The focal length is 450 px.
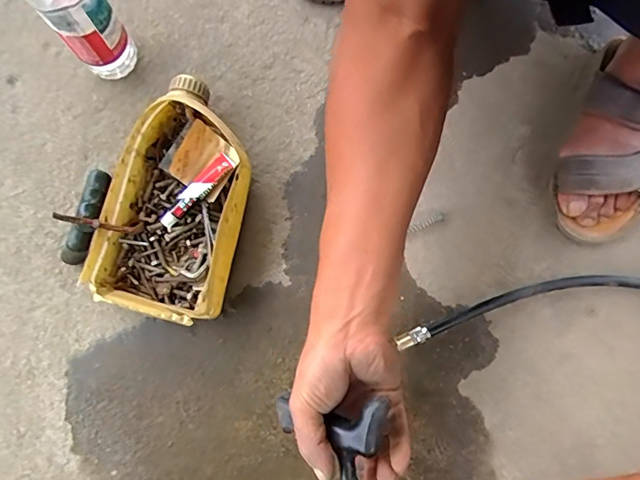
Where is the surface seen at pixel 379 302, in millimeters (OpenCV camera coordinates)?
(47, 49, 357)

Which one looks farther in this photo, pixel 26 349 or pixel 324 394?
pixel 26 349

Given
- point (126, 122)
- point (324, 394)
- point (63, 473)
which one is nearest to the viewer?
point (324, 394)

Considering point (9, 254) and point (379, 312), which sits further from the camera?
point (9, 254)

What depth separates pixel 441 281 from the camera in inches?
19.64

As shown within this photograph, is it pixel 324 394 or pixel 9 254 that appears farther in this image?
pixel 9 254

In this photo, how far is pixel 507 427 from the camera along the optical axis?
468mm

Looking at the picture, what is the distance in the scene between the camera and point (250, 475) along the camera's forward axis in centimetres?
45.4

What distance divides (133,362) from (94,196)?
178mm

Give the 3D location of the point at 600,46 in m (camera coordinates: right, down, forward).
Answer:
(0.341, -0.235, 0.550)

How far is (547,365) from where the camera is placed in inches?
18.96

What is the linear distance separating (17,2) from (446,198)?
518 mm

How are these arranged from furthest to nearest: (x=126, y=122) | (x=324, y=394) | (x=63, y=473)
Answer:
(x=126, y=122) > (x=63, y=473) > (x=324, y=394)

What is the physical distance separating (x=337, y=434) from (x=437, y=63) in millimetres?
301

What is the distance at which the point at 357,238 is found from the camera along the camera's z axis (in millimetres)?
350

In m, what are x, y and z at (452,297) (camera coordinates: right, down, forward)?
(0.145, 0.063, 0.495)

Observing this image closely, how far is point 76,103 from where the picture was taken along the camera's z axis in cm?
51.0

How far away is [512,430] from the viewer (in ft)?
1.532

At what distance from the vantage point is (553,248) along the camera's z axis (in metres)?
0.506

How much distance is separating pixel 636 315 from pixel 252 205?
435 mm

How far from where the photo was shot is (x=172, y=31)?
52.9 cm

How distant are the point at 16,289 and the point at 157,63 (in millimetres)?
293

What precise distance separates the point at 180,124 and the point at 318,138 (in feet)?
0.513
